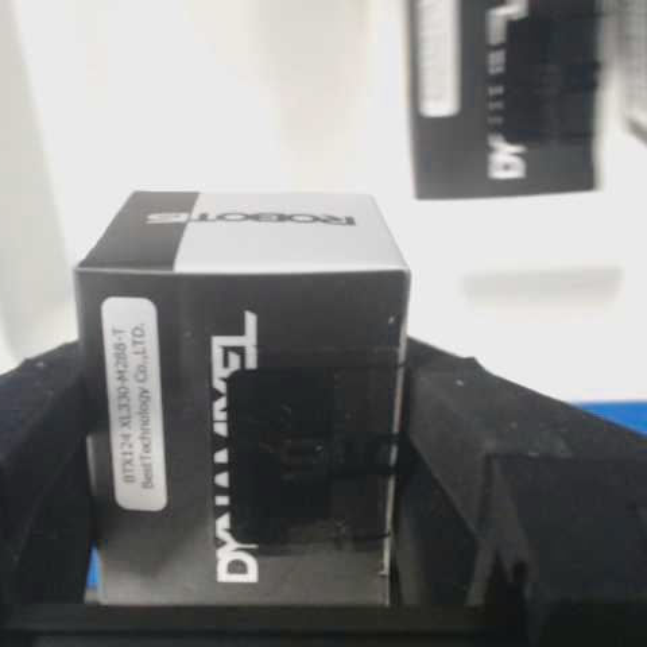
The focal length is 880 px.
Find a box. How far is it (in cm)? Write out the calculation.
Position in the image: (240, 317)
Edges: (90, 397), (400, 399)
Apparent size = sqrt((400 - 90)**2 + (399 - 397)**2) = 310 px
Real size ~ 4.4 cm
Depth = focal length * real size / apparent size = 880 * 4.4 / 310 = 12.5 cm
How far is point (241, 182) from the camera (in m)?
0.289
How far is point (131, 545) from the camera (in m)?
0.137
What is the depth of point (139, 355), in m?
0.122
